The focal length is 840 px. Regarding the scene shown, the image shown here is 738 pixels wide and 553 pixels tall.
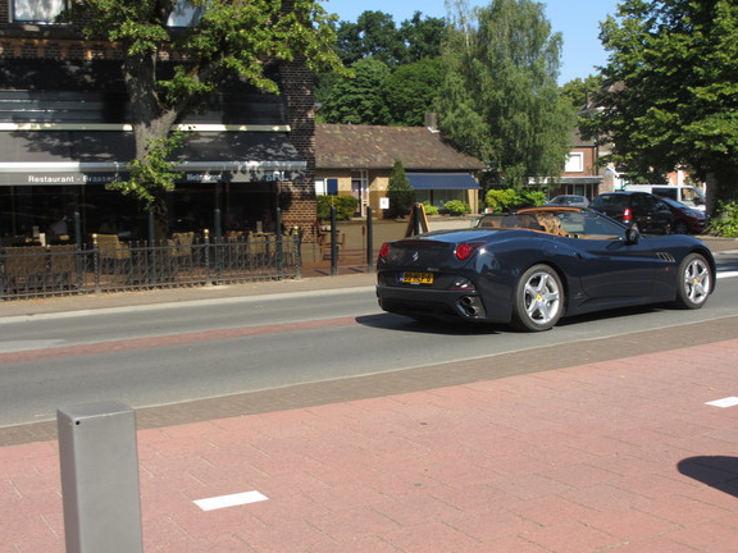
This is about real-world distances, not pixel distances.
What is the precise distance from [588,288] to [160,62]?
14.9m

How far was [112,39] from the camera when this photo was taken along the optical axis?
17.1m

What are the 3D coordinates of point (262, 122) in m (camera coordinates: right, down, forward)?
(-2.80, -4.04, 22.07)

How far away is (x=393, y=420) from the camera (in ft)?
19.9

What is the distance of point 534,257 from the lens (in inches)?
386

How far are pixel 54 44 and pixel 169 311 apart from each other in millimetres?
10068

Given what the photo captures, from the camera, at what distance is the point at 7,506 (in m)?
4.55

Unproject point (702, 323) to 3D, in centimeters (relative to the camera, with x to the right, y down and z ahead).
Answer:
(405, 57, 1016)

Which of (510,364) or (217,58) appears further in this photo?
(217,58)

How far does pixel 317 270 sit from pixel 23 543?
16798mm

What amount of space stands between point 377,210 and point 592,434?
42.7 m

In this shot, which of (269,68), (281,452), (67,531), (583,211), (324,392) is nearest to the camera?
(67,531)

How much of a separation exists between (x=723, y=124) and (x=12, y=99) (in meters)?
19.8

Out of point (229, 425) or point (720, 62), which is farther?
point (720, 62)

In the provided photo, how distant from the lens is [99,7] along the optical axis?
1656 cm

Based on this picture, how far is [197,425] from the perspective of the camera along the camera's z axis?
612cm

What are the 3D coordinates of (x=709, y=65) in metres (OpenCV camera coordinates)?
(10.48, -6.49, 25.80)

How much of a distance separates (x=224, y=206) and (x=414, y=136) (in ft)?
111

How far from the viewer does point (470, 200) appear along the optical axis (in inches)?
2137

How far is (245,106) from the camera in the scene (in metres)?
22.0

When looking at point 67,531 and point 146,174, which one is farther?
point 146,174

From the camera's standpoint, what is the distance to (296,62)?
2319 cm

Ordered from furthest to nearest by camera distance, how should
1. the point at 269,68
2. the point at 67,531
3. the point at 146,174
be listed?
the point at 269,68
the point at 146,174
the point at 67,531
